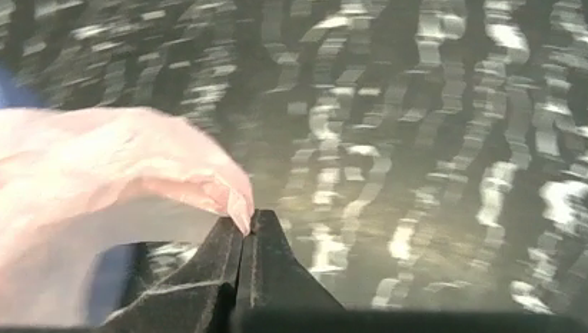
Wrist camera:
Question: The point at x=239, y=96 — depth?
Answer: 50.3 centimeters

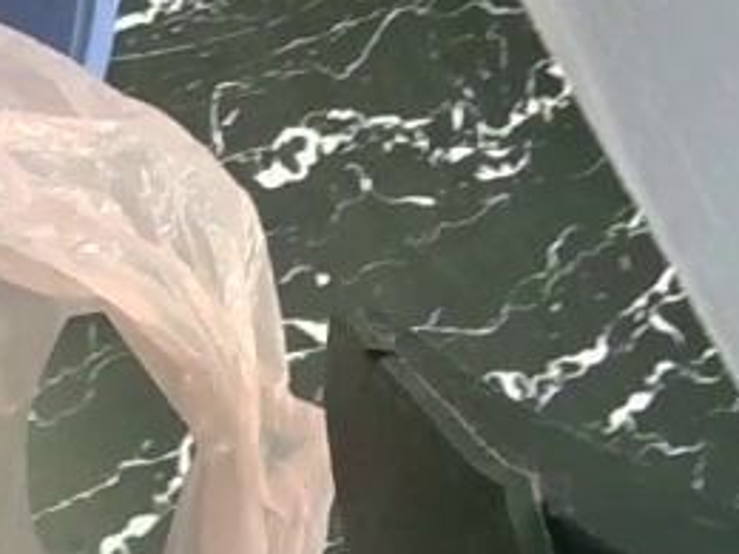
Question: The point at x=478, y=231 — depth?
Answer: 66.6 centimeters

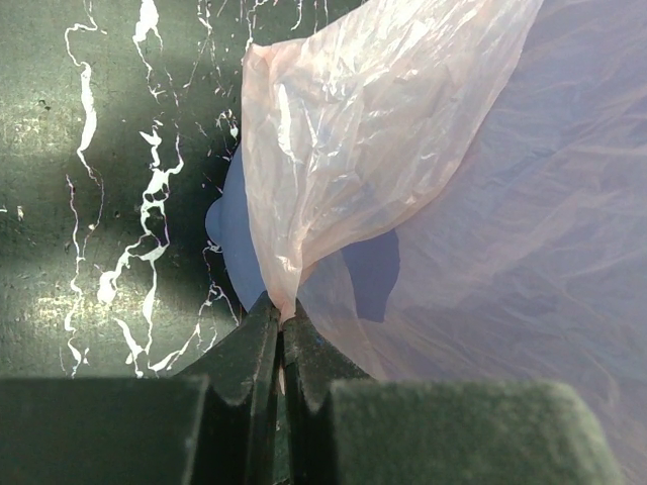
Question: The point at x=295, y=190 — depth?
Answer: 12.7 centimeters

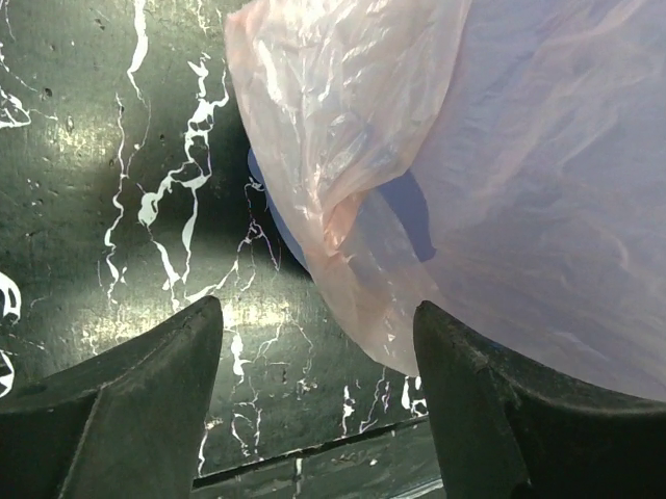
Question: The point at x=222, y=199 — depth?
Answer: 30.2 centimeters

